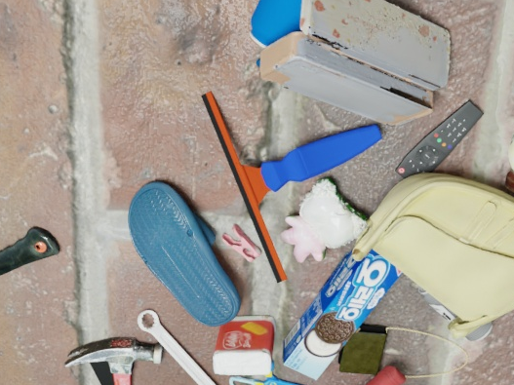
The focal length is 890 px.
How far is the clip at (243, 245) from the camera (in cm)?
118.9
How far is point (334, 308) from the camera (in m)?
1.17
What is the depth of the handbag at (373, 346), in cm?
125.2
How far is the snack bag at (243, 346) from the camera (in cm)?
120.9
